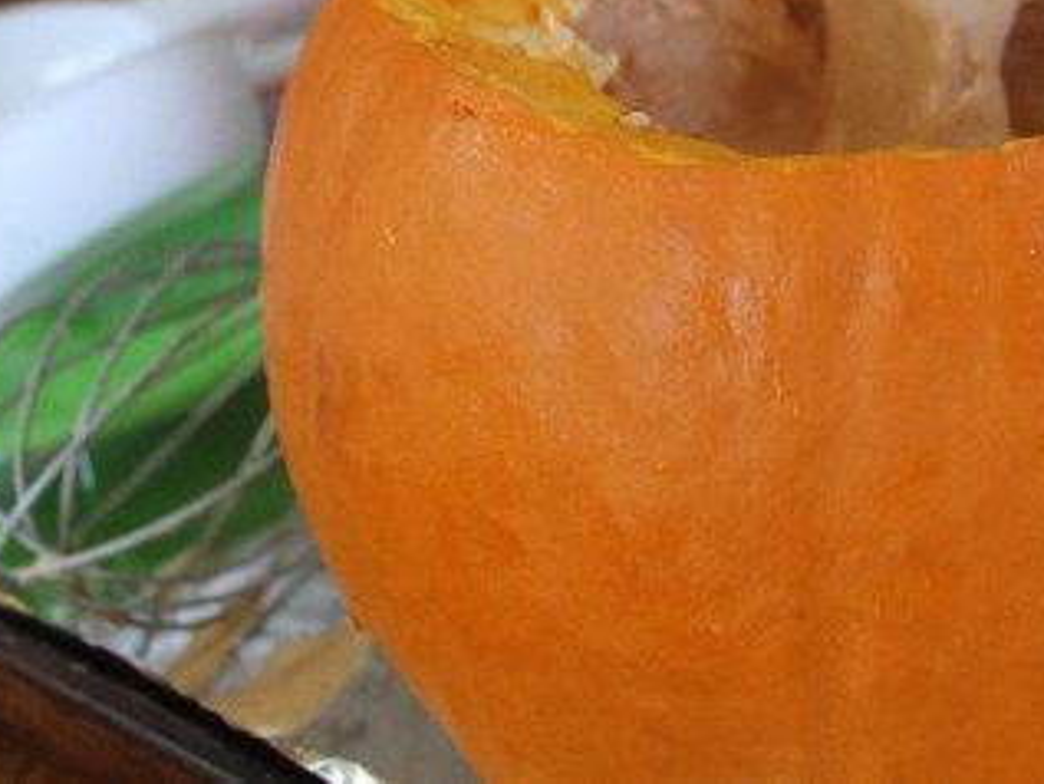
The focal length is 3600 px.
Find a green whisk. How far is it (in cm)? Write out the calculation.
Location: (133, 433)
Opposite edges: (93, 620), (195, 189)
Size in the image = √((195 − 93)² + (620 − 189)²) = 443 px
Physical size ≈ 8.6 cm
Distance = focal length × physical size ÷ size in the image = 3600 × 8.6 ÷ 443 = 69.9 cm
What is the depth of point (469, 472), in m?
0.560
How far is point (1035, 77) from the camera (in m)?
0.676
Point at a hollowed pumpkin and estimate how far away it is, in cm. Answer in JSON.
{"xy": [917, 340], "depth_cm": 54.2}
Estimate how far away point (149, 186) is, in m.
0.778
